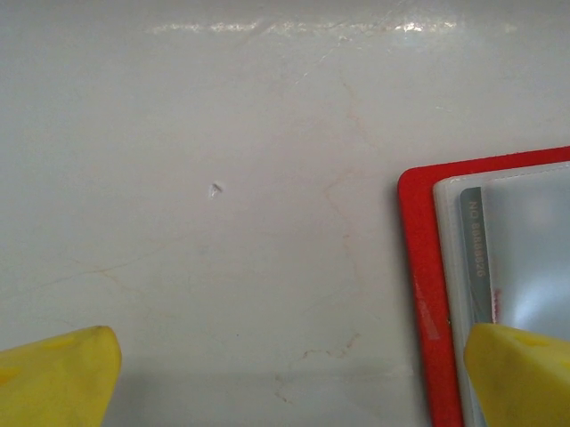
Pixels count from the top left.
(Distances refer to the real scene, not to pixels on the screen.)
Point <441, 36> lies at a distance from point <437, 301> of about 9.7 centimeters.
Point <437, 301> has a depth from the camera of 12.5 centimeters.
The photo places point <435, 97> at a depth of 12.8 centimeters.
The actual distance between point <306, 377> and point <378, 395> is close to 2.7 centimeters.
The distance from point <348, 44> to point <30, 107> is 11.6 centimeters.
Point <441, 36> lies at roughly 12.8 centimeters from the camera.
